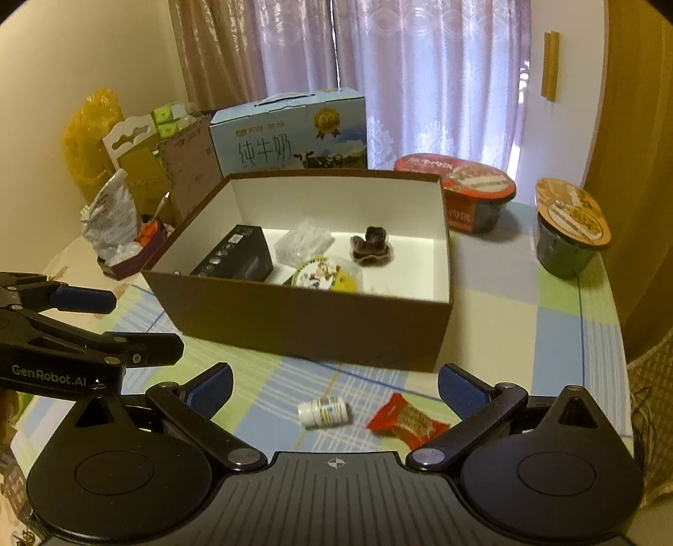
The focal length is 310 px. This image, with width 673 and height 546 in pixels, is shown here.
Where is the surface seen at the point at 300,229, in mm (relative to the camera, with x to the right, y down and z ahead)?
(-54, -95, 487)

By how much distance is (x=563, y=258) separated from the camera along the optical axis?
35.6 cm

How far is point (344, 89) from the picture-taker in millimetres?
508

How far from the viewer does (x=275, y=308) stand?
0.293 metres

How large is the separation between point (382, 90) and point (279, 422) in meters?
1.357

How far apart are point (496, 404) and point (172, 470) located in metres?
0.082

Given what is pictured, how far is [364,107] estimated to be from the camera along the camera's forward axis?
1.548ft

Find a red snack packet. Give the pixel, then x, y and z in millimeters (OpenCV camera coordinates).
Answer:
[407,425], at (65, 122, 258)

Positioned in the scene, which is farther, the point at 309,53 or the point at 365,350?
the point at 309,53

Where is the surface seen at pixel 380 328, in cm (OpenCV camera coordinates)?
(4.1, 3.5, 28.1)

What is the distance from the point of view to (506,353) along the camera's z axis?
32.4 cm

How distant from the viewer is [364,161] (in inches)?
21.61

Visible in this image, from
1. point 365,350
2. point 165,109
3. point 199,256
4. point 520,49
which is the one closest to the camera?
point 365,350

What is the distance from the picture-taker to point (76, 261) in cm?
108.9

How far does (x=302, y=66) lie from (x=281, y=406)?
1.453m

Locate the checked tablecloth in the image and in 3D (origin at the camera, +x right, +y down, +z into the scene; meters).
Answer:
(270, 413), at (-0.069, 0.131, 0.309)

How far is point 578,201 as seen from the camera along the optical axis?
1.259 feet

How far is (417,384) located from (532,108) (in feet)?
3.740

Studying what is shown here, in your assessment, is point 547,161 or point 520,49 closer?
point 547,161
